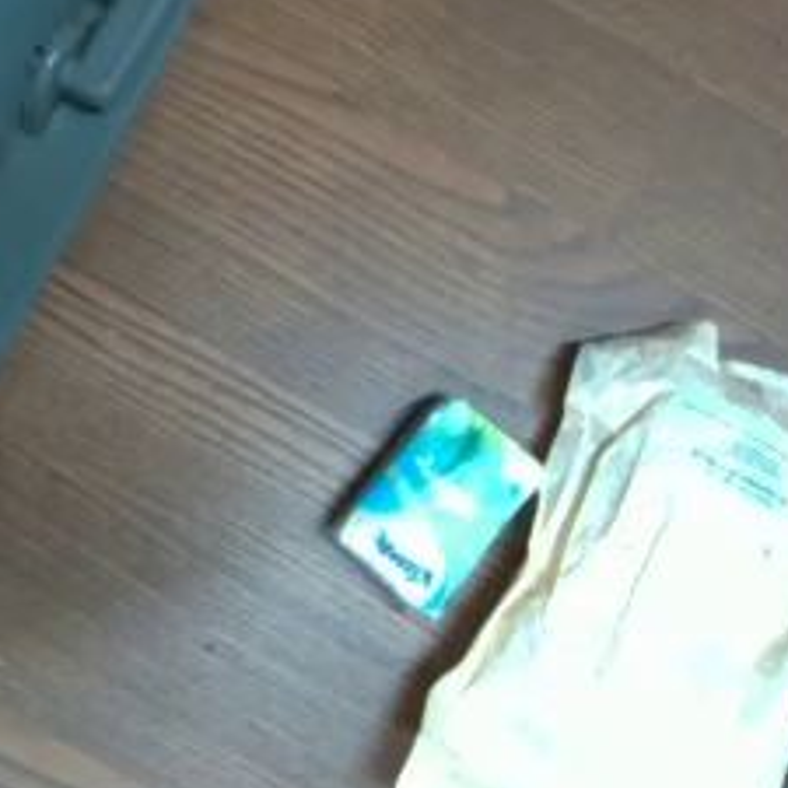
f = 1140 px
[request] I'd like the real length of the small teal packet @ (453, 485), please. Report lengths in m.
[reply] Roughly 0.073 m.
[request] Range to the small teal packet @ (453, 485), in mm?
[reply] About 440 mm from the camera.
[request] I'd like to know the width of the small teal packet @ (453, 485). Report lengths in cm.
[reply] Best guess: 5.1 cm.
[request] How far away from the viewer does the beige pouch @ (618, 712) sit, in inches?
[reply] The camera is 17.2 in from the beige pouch @ (618, 712).
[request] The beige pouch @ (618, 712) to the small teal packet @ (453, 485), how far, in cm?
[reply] approx 10.8 cm
